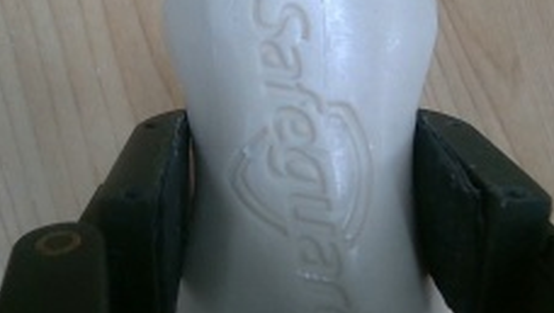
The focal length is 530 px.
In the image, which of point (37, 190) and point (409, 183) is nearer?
point (409, 183)

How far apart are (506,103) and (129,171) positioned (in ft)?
0.464

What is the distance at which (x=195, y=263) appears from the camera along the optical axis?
87mm

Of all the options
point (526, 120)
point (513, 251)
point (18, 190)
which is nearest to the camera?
point (513, 251)

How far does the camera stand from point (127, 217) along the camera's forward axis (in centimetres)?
6.9

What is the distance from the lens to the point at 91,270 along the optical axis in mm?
63

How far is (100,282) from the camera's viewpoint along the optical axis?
2.39 inches

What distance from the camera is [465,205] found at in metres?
0.077

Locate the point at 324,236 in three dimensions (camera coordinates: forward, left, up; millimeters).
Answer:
(80, -7, -12)

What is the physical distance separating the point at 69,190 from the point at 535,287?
129 millimetres

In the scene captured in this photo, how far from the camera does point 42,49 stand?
15.4cm

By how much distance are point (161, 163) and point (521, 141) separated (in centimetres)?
14.0

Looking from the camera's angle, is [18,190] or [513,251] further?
[18,190]

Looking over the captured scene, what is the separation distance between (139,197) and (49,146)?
0.328 feet

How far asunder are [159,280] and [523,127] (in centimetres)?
14.6

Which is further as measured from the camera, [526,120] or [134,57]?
[526,120]

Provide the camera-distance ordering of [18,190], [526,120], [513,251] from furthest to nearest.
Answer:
[526,120] → [18,190] → [513,251]

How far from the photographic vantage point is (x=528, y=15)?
6.94 inches

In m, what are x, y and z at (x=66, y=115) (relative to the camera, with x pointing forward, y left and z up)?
(0.156, 0.063, 0.012)

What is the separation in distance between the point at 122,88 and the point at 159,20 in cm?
2.4

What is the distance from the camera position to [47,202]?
15.7cm

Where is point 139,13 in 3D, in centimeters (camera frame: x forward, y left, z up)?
(15.7, 4.2, 4.4)

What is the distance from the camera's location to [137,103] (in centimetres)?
15.9
